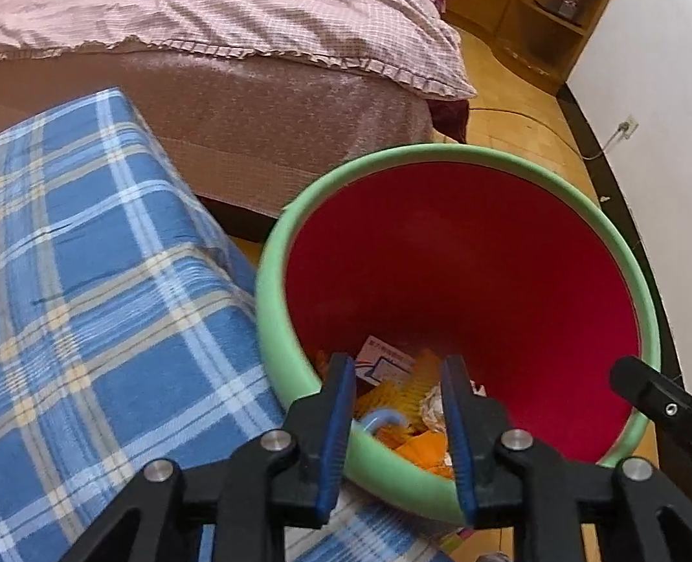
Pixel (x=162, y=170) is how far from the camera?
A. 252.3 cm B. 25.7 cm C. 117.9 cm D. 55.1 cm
B.

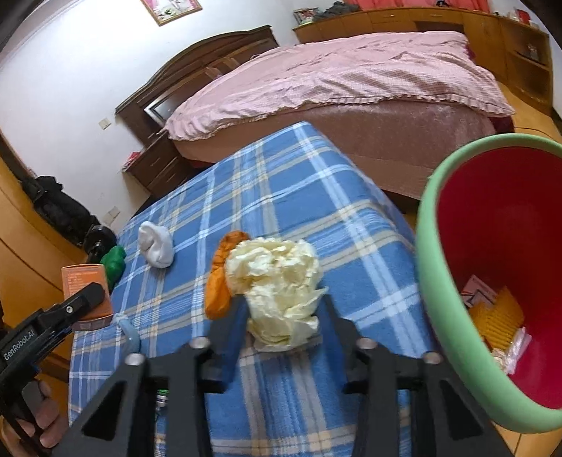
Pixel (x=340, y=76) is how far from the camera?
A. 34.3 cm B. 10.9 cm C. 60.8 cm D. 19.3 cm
C.

